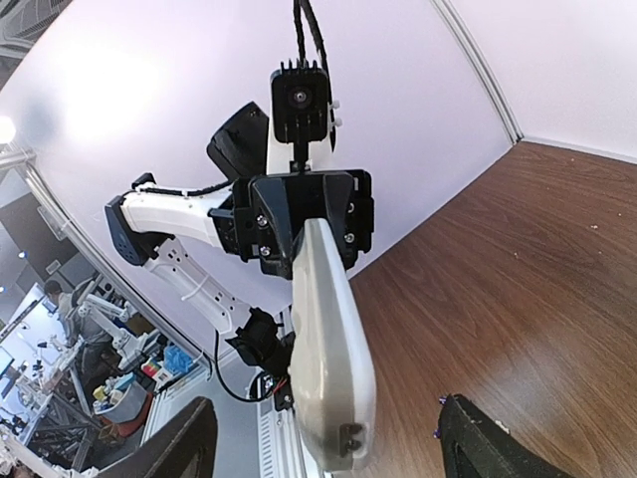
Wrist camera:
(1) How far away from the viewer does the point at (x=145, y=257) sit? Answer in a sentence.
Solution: The z-distance from the camera to the point at (x=145, y=257) is 469 mm.
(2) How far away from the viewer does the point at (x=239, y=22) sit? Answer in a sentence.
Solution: The z-distance from the camera to the point at (x=239, y=22) is 595 mm.
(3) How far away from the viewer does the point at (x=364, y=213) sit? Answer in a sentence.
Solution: The z-distance from the camera to the point at (x=364, y=213) is 255 mm.
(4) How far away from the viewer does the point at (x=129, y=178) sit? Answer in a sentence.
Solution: The z-distance from the camera to the point at (x=129, y=178) is 659 mm.
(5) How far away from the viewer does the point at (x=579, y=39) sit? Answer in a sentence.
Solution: The z-distance from the camera to the point at (x=579, y=39) is 393 mm.
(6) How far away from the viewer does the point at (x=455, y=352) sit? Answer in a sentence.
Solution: The z-distance from the camera to the point at (x=455, y=352) is 431 mm.
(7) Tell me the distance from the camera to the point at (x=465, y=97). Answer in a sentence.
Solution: The point at (x=465, y=97) appears at a camera distance of 725 mm.
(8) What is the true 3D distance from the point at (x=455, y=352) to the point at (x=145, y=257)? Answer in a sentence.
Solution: The direct distance between the point at (x=455, y=352) and the point at (x=145, y=257) works out to 477 mm.
